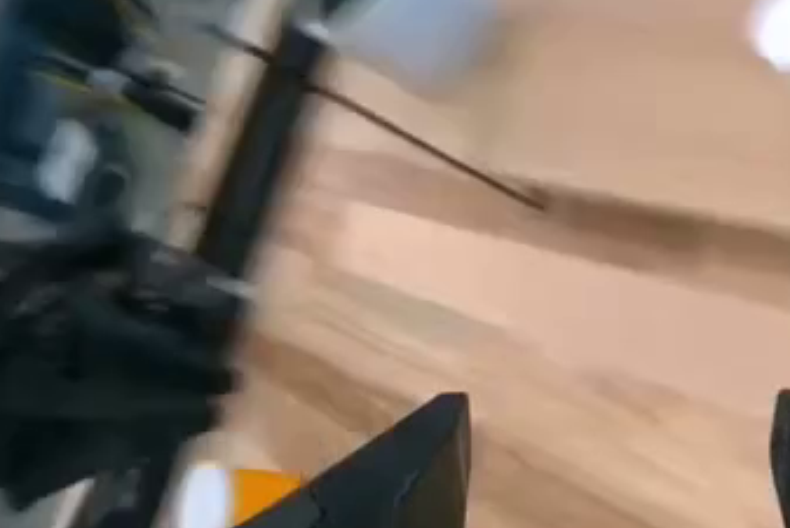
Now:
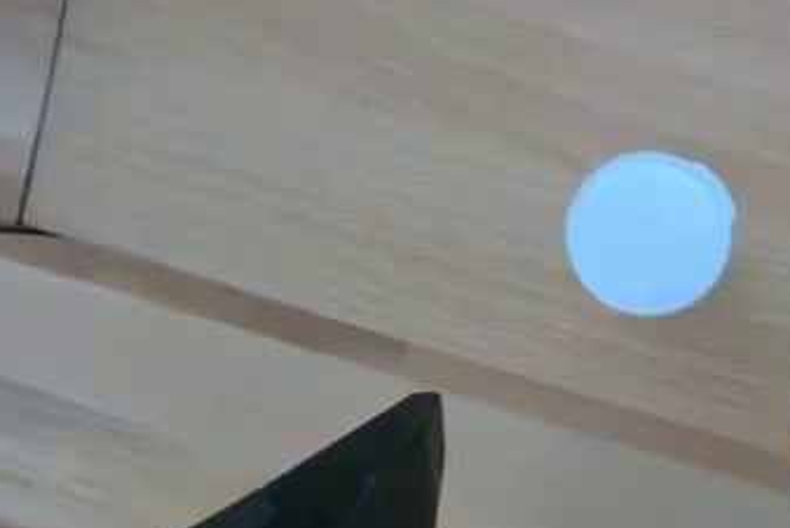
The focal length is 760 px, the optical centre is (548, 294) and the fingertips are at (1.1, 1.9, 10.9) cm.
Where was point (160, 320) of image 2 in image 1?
[538, 258]
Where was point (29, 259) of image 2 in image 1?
[466, 224]
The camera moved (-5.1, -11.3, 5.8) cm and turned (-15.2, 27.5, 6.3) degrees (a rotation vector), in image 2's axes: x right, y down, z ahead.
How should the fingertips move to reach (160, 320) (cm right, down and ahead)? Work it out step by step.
Match in image 1: (538, 258)
Lens distortion: small
Corrected for the turn = (538, 258) rotated by (15.2, -27.5, -6.3) degrees = (108, 49)
Parallax in y = 49 - 320 = -271 px
Pixels from centre = 49 - 294 = -245 px
Depth = (focal length · move down - pixels from centre · move ahead) / parallax = (760 · (-11.3) - (-245) · 5.8) / (-271) = (-8588 - (-1421)) / (-271) = -7167 / (-271) = 26.4 cm
Right of the camera = (x - centre x) · depth / focal length = (160 - 548) · 26.4 / 760 = -13.5 cm
Down from the camera = (y - centre y) · depth / focal length = (320 - 294) · 26.4 / 760 = 0.9 cm
Offset = (right, down, depth) - fingertips = (-13.5, 0.9, 26.4) - (1.1, 1.9, 10.9) = (-14.6, -1.0, 15.5) cm
If I closed now, would that point be between the fingertips? no
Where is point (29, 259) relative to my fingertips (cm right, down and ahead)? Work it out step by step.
Match in image 1: (466, 224)
Lens distortion: small
Corrected for the turn = (466, 224) rotated by (15.2, -27.5, -6.3) degrees = (-6, 5)
Parallax in y = 5 - 259 = -254 px
Pixels from centre = 5 - 294 = -289 px
Depth = (focal length · move down - pixels from centre · move ahead) / parallax = (760 · (-11.3) - (-289) · 5.8) / (-254) = (-8588 - (-1676.2)) / (-254) = -6911.8 / (-254) = 27.2 cm
Right of the camera ≈ -18.8 cm
Down from the camera ≈ -1.3 cm
Offset = (right, down, depth) - fingertips = (-18.8, -1.3, 27.2) - (1.1, 1.9, 10.9) = (-19.9, -3.2, 16.3) cm
If I closed now, would that point be between the fingertips? no
